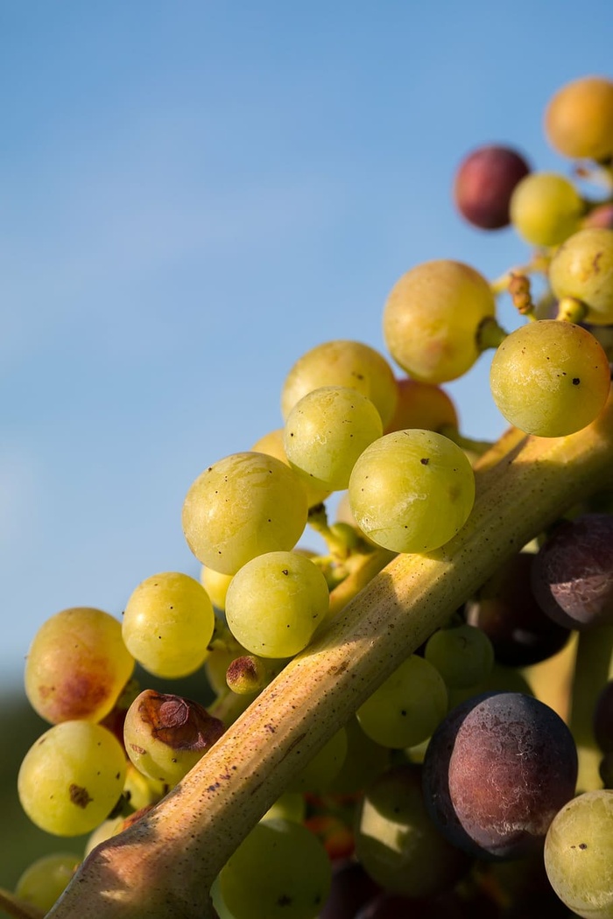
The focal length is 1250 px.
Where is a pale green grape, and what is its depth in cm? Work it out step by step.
Position in the image: (412, 491)
Opposite edges: (356, 522), (466, 459)
Apparent span = √((466 − 356)² + (522 − 459)²) = 127 px
Actual span ≈ 1.2 cm
Distance = focal length × actual span ÷ apparent span = 1250 × 1.2 ÷ 127 = 11.8 cm
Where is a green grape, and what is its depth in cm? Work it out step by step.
Position in the image: (243, 510)
Opposite edges: (187, 543), (299, 479)
Apparent span = √((299 − 187)² + (543 − 479)²) = 129 px
Actual span ≈ 1.3 cm
Distance = focal length × actual span ÷ apparent span = 1250 × 1.3 ÷ 129 = 12.6 cm
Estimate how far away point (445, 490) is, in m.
0.119
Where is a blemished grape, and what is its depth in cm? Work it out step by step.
Position in the image: (499, 773)
Opposite edges: (469, 852), (528, 696)
Apparent span = √((528 − 469)² + (852 − 696)²) = 167 px
Actual span ≈ 1.6 cm
Distance = focal length × actual span ÷ apparent span = 1250 × 1.6 ÷ 167 = 12.0 cm
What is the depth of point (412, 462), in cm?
11.9
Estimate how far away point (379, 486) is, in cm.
11.9
